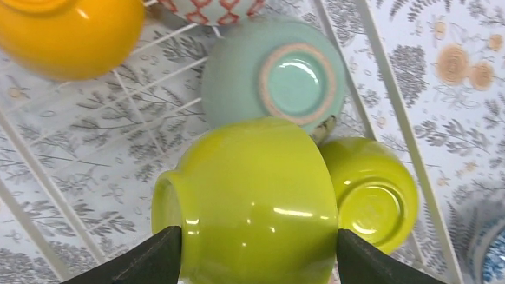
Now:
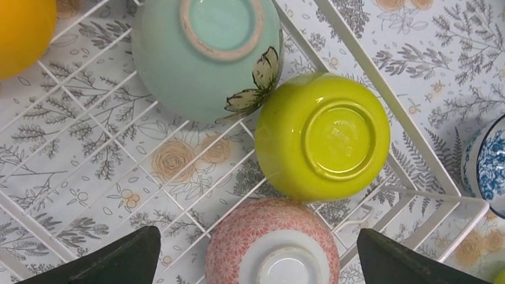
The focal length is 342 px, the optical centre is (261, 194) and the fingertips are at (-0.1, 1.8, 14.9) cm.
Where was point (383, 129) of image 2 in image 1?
[412, 215]
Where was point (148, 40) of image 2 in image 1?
[223, 82]
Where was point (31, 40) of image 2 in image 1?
[113, 49]
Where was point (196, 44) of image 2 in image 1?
[267, 105]
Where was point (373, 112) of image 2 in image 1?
[407, 199]
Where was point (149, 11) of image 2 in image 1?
[230, 55]
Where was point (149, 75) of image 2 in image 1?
[211, 103]
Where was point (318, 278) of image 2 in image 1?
out of view
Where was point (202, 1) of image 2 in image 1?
[283, 66]
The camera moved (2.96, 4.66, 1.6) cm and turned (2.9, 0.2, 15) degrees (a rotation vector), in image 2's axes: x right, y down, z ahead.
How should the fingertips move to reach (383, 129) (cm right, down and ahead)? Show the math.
In image 1: (412, 215)
Lens distortion: small
Corrected for the turn = (412, 215) rotated by (-2.9, -0.2, -15) degrees = (413, 192)
Shift in y = 192 - 129 = 63 px
Pixels from centre = 192 - 194 = -2 px
Depth = (focal length · move down - pixels from centre · move ahead) / shift = (342 · 4.66 - (-2) · 1.6) / 63 = (1593.72 - (-3.2)) / 63 = 1596.92 / 63 = 25.3 cm
Right of the camera = (x - centre x) · depth / focal length = (383 - 261) · 25.3 / 342 = 9.0 cm
Down from the camera = (y - centre y) · depth / focal length = (129 - 194) · 25.3 / 342 = -4.8 cm
Offset = (right, down, depth) - fingertips = (9.0, -4.8, 25.3) - (-0.1, 1.8, 14.9) = (9.1, -6.6, 10.4) cm
If I closed now, would that point be between the fingertips? no
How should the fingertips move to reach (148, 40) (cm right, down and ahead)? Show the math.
In image 1: (223, 82)
Lens distortion: small
Corrected for the turn = (223, 82) rotated by (-2.9, -0.2, -15) degrees = (197, 114)
Shift in y = 114 - 40 = 74 px
Pixels from centre = 114 - 194 = -80 px
Depth = (focal length · move down - pixels from centre · move ahead) / shift = (342 · 4.66 - (-80) · 1.6) / 74 = (1593.72 - (-128)) / 74 = 1721.72 / 74 = 23.3 cm
Right of the camera ≈ -7.7 cm
Down from the camera ≈ -10.6 cm
Offset = (right, down, depth) - fingertips = (-7.7, -10.6, 23.3) - (-0.1, 1.8, 14.9) = (-7.6, -12.4, 8.4) cm
If I closed now, would that point be between the fingertips? no
